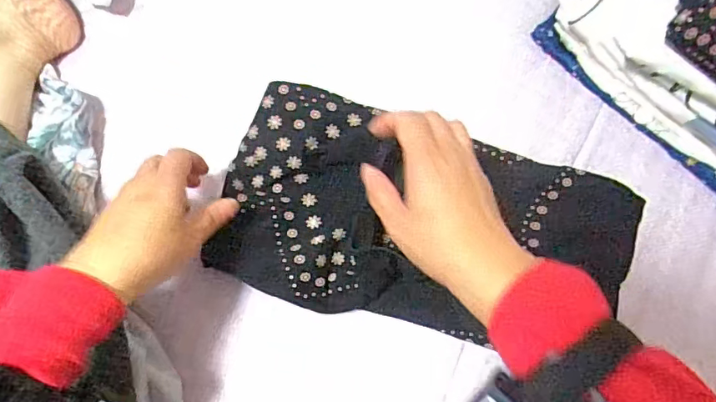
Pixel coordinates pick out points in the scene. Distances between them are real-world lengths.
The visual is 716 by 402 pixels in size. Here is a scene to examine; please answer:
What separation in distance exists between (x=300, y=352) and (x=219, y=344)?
7.0 centimetres

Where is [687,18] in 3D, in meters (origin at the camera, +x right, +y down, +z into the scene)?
(0.251, -0.139, 0.388)

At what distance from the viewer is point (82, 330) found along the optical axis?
0.922 ft

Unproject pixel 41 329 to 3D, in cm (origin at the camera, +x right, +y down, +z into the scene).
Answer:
(-16.9, 6.9, 27.3)

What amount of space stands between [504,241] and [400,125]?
101mm

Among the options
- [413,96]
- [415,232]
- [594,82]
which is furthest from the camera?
[413,96]

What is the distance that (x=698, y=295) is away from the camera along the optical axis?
46.8 cm

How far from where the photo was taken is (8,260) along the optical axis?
0.376 metres

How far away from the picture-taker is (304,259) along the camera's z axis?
412 millimetres

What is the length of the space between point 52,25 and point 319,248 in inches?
13.38

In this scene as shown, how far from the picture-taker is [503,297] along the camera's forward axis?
11.19 inches

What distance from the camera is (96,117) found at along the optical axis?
0.472m

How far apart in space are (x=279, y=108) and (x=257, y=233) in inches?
4.22

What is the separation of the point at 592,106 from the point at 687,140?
0.089 meters

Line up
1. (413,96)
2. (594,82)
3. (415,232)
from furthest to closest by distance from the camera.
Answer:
(413,96)
(594,82)
(415,232)

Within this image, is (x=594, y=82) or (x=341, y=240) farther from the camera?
(x=594, y=82)

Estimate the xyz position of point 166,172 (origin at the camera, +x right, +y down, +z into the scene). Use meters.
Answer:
(-0.136, -0.020, 0.362)

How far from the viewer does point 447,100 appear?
533 millimetres

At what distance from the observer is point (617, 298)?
18.10 inches

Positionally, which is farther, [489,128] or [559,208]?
[489,128]

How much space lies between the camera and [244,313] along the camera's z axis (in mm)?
437

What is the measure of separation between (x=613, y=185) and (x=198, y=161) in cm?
36.0

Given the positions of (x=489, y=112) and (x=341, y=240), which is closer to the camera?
(x=341, y=240)
